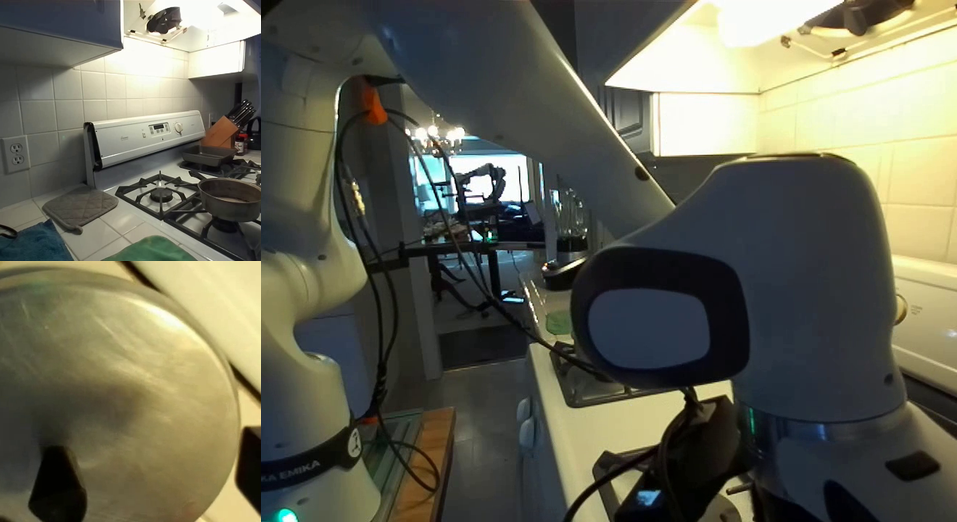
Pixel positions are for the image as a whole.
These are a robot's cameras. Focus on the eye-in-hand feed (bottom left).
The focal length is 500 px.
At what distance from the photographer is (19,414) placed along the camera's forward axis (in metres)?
0.196

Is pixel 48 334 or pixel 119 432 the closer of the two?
pixel 48 334

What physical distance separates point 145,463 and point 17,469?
0.054 metres

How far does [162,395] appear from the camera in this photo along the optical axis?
203 mm

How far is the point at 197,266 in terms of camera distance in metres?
0.209

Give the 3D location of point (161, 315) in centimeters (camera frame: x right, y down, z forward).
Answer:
(1.0, -2.7, 18.9)

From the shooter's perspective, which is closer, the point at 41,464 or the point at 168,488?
the point at 41,464

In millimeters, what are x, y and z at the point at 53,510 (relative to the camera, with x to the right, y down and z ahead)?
(-28, 44, 184)

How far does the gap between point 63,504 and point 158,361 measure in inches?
2.50

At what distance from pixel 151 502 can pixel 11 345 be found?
0.319 feet

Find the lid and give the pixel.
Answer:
[64,386]

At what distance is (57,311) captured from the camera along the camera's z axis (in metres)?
0.180

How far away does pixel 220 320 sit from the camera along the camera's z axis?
22.3 centimetres

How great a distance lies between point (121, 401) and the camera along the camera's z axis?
20.0 centimetres

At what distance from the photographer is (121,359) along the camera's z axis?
0.192m

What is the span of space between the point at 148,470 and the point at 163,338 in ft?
0.198

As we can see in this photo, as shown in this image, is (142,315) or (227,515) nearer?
(142,315)

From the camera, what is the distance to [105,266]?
19.7 centimetres
